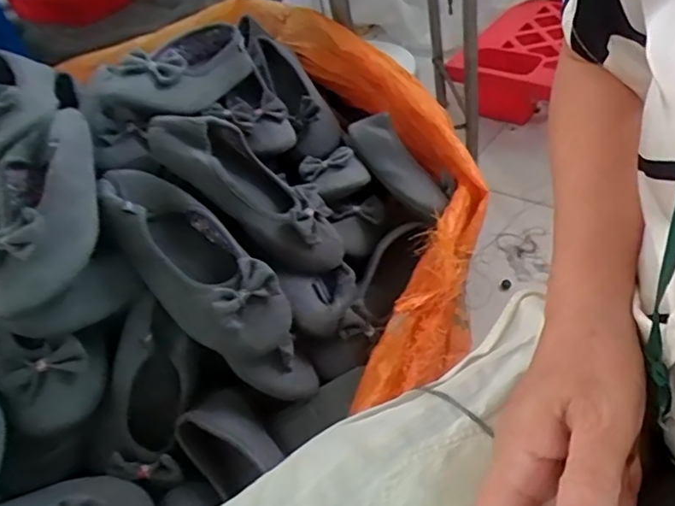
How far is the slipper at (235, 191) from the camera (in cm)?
66.8
